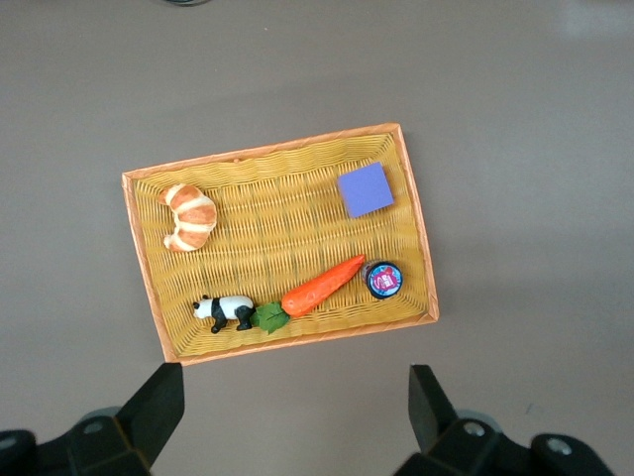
**With respect to the basket at (284,228), what is the relative position of the croissant at (194,208) along the camera's left/right, up/down and forward/back axes? Roughly is fine.**
Left: 5 in / up: 1 in / back: 2 in.

**With an aperture of 20 in, is the gripper too narrow for the basket at (284,228)?**
No.

